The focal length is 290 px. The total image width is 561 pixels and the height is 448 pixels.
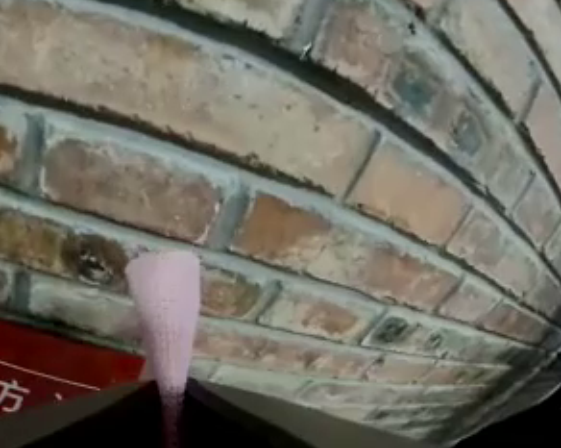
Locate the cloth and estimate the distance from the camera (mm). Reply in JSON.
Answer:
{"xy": [162, 320], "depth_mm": 89}

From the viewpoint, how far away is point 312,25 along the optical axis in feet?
0.460

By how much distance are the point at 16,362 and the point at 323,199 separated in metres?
0.234

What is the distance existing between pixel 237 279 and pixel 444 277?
202mm

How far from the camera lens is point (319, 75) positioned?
0.154m

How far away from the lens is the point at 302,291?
0.758ft

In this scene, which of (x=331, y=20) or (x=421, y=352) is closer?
(x=331, y=20)

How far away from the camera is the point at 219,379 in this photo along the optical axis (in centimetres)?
26.9

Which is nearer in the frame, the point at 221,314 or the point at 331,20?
the point at 331,20

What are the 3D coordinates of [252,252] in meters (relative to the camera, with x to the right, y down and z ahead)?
(-0.018, 0.019, 0.197)

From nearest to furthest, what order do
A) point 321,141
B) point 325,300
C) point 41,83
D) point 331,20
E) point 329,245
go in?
point 41,83 → point 331,20 → point 321,141 → point 329,245 → point 325,300

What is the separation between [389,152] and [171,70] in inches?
5.44

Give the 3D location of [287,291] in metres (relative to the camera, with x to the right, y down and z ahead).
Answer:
(0.006, 0.051, 0.226)

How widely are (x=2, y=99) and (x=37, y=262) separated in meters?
0.112

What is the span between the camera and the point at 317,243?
210mm

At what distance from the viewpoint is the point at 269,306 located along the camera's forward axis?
0.230 m

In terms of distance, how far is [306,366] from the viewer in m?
0.293

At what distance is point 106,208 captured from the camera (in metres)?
0.150
